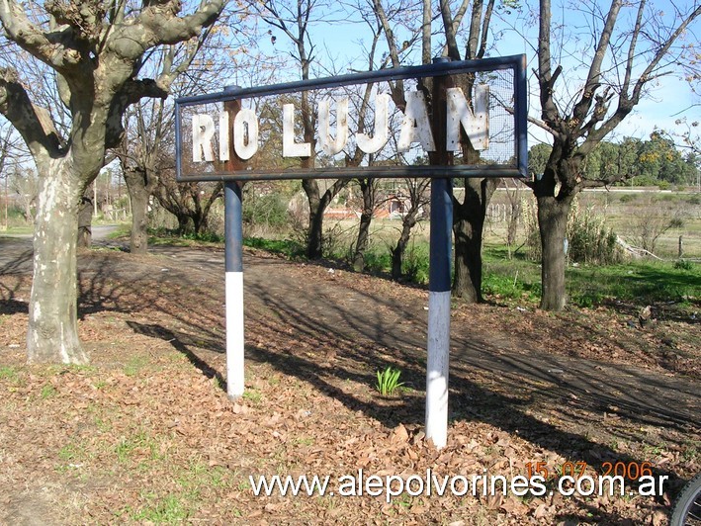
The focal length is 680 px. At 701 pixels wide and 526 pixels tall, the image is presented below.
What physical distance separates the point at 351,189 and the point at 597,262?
831 cm

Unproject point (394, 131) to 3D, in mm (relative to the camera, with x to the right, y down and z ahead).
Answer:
(416, -1252, 6492)

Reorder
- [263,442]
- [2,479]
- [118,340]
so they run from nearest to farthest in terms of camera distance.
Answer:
[2,479] → [263,442] → [118,340]

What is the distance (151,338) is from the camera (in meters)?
9.08

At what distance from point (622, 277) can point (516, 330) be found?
8627mm

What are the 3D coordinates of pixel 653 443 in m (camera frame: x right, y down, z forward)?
(2.18, 1.30, 4.90)

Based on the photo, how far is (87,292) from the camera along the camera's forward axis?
13293mm

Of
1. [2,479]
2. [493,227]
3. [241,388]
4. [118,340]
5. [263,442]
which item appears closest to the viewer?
[2,479]

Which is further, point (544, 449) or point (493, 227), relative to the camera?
point (493, 227)

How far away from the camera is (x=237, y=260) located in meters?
6.19

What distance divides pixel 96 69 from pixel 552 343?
721 cm

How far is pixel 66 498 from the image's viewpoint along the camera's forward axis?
4.10 metres

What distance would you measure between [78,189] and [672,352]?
26.4 feet

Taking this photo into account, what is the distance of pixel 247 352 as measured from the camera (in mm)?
8835

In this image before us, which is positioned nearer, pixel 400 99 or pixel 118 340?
pixel 400 99

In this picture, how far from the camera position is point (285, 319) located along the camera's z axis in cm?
1182

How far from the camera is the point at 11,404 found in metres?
5.59

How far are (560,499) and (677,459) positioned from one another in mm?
1093

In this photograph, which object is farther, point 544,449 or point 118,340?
point 118,340

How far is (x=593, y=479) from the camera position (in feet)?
14.0

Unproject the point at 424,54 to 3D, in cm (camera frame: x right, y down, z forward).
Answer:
(153, -429, 1399)

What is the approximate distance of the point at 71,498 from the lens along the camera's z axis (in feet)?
13.4

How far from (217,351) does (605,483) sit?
5.48 meters
